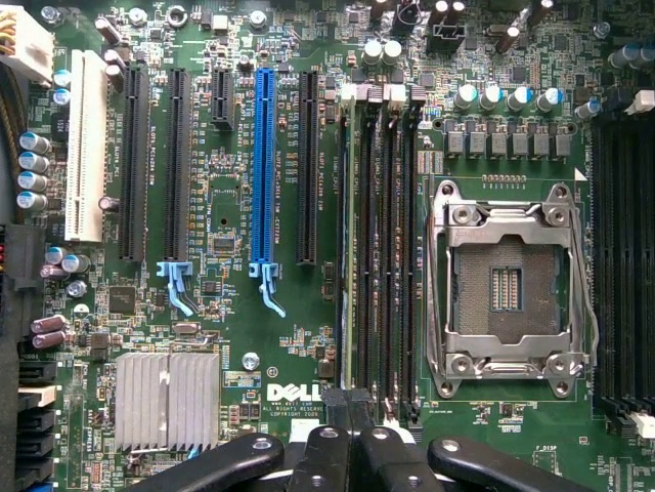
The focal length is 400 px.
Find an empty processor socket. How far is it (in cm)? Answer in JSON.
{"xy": [509, 286], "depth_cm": 19.3}
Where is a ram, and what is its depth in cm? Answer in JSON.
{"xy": [349, 236], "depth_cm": 18.5}
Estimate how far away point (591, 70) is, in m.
0.200
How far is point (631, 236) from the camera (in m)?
0.194
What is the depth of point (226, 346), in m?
0.191
